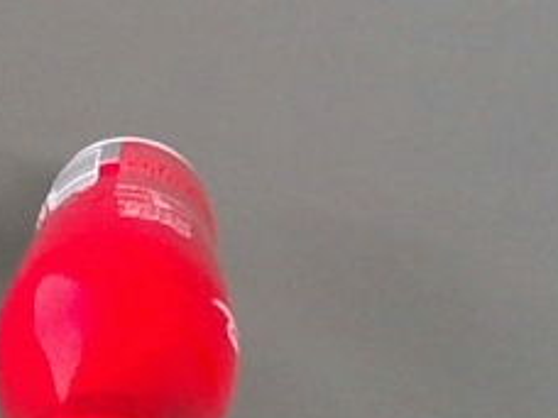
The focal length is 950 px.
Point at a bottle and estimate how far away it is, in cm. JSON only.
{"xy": [116, 341], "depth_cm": 16.4}
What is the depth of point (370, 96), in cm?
41.0
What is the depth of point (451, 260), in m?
0.435
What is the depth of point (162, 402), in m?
0.157
